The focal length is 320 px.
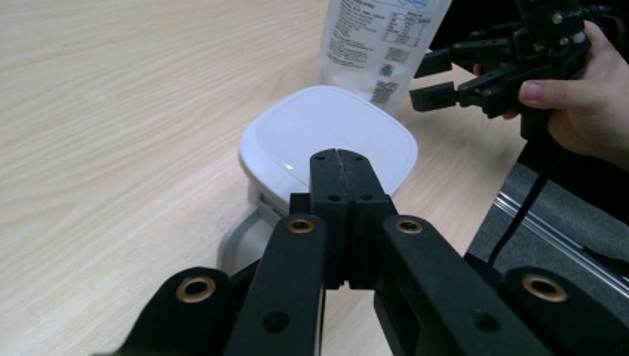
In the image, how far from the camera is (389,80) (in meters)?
0.334

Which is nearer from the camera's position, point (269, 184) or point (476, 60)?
point (269, 184)

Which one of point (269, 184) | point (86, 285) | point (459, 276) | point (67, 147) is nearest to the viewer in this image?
point (459, 276)

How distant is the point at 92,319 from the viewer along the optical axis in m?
0.189

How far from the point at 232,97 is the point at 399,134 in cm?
22.0

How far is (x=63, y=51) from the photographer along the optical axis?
32.8 cm

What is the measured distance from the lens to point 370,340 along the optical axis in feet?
0.707

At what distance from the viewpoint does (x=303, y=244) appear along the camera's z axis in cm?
7.0

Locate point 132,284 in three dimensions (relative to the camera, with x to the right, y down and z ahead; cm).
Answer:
(-11.7, 6.8, 20.6)

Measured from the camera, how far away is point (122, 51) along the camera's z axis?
0.347 metres

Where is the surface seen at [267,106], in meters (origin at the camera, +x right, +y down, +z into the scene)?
(-0.050, -0.076, 0.341)

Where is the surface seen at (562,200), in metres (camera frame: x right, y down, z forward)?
(1.011, 0.092, 1.300)

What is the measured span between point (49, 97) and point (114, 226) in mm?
156

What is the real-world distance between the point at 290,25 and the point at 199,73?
0.174 m

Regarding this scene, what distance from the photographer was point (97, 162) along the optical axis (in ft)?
0.839

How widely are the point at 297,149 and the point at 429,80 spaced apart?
1.120 ft

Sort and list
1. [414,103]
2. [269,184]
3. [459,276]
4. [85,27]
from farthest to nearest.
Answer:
1. [85,27]
2. [414,103]
3. [269,184]
4. [459,276]

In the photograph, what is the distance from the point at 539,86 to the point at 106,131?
1.176ft

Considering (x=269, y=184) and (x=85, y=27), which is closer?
(x=269, y=184)

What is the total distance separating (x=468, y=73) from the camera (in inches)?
18.30

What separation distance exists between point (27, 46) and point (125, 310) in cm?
30.1

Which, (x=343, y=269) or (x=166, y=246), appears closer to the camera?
(x=343, y=269)

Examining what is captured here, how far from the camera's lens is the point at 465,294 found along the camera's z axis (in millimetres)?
56
